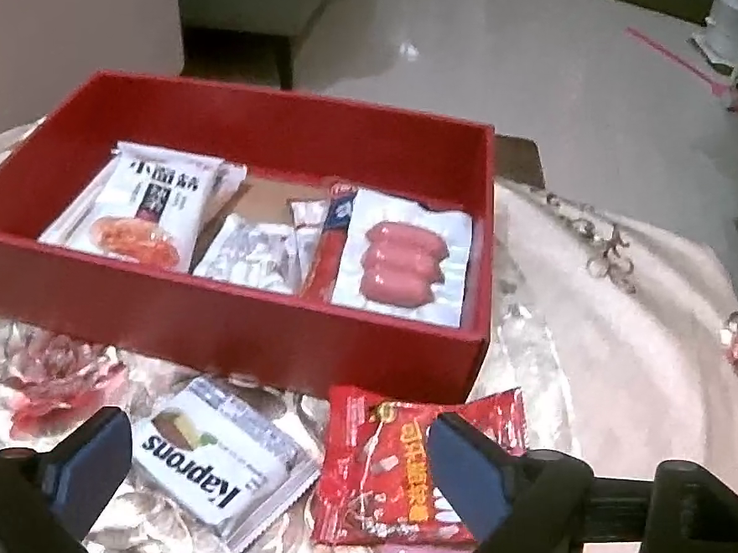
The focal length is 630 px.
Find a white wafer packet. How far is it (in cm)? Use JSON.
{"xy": [224, 466], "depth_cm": 27.2}
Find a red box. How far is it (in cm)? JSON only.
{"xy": [216, 337], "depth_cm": 30.3}
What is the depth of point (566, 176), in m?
0.913
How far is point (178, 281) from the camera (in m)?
0.281
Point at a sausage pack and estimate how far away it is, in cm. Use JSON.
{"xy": [402, 262], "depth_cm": 32.8}
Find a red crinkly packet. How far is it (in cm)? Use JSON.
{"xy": [407, 466], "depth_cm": 27.3}
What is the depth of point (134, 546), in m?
0.261
